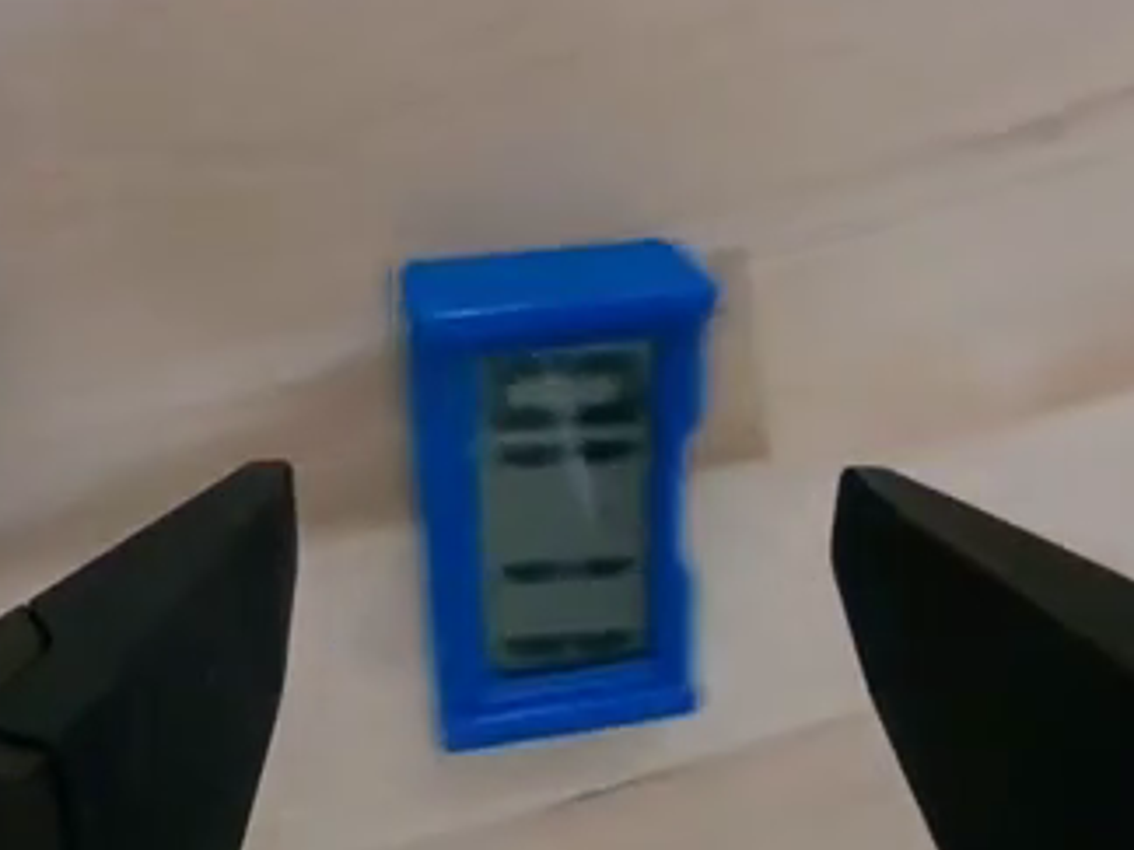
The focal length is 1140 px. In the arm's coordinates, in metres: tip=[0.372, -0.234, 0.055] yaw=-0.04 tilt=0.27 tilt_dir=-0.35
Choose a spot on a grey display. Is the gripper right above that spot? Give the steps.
Grey display: pixel (561, 397)
Going straight down, the gripper lands at: (501, 423)
Offset right in the picture ~ 0.007 m
Offset up in the picture ~ 0.003 m
Picture right, in the arm's axes = (cos(yaw), sin(yaw)) = (cos(-0.04), sin(-0.04)) = (0.999, -0.040)
Picture up, in the arm's axes = (-sin(yaw), cos(yaw)) = (0.040, 0.999)
Move = offset right * picture right + offset up * picture up = 0.007 * (0.999, -0.040) + 0.003 * (0.040, 0.999) = (0.007, 0.003) m
Target = tip + move = (0.372, -0.234) + (0.007, 0.003) = (0.379, -0.231) m
Length of the move = sqrt(0.007**2 + 0.003**2) = 0.008 m
Lined up (within 0.02 m)? 0.008 < 0.02, so yes
